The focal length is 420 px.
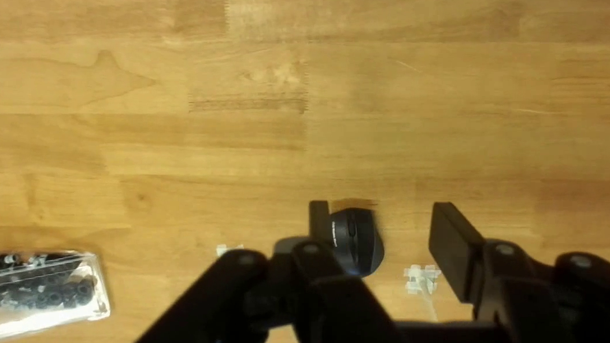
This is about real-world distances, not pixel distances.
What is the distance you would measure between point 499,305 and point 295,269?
0.173ft

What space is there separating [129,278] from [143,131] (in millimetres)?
223

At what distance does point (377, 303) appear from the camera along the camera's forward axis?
0.093 m

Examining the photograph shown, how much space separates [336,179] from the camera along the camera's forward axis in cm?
51.1

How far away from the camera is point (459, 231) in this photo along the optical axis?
0.140 metres

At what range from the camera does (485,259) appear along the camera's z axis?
121 mm

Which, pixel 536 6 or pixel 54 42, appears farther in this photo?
pixel 54 42

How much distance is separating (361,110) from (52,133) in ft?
1.194

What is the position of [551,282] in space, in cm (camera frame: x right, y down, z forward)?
(6.9, 3.1, 11.9)

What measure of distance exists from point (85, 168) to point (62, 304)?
0.210 meters

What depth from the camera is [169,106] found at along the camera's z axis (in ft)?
1.584

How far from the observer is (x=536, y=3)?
424mm

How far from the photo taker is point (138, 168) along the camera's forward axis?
516 mm

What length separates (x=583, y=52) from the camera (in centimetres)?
44.1

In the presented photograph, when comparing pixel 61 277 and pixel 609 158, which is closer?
pixel 609 158

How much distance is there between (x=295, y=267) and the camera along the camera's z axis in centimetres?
12.0

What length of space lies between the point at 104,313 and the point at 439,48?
22.19 inches

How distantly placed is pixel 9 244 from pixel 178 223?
0.242 metres

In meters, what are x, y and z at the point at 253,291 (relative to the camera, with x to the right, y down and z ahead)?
(-0.013, 0.031, 0.110)

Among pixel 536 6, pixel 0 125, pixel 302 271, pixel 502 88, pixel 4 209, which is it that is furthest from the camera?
pixel 4 209

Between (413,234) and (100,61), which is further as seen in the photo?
(413,234)

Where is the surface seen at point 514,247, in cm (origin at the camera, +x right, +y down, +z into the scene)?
(6.4, 2.3, 12.9)

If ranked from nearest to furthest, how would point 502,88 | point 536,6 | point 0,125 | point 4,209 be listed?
point 536,6 < point 502,88 < point 0,125 < point 4,209
